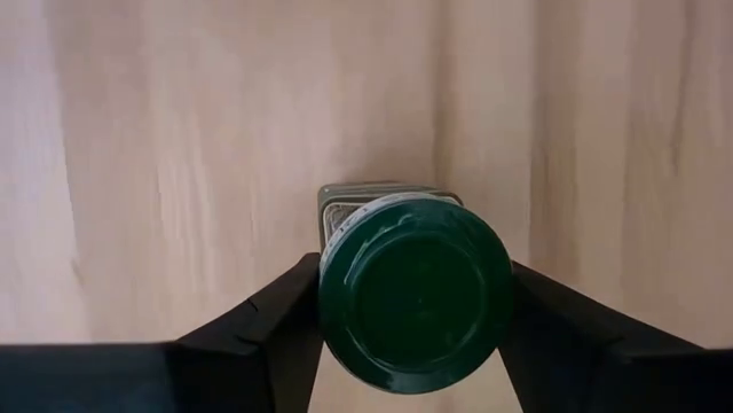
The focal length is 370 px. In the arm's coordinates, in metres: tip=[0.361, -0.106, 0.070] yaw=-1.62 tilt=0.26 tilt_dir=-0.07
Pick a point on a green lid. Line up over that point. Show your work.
Green lid: at (415, 304)
Going straight down, the gripper lands at: (403, 275)
Gap right in the image: about 0.000 m
Gap up in the image: about 0.002 m
Image right, in the arm's axes = (cos(yaw), sin(yaw)) = (cos(-1.62), sin(-1.62)) = (-0.049, -0.999)
Image up, in the arm's axes = (-sin(yaw), cos(yaw)) = (0.999, -0.049)
Move = gap right * image right + gap up * image up = 0.000 * (-0.049, -0.999) + 0.002 * (0.999, -0.049) = (0.002, 0.000) m
Goal = tip + move = (0.361, -0.106) + (0.002, 0.000) = (0.363, -0.106) m
Length of the move = sqrt(0.002^2 + 0.000^2) = 0.002 m
Lined up to begin with (within 0.02 m)? 0.002 < 0.02, so yes
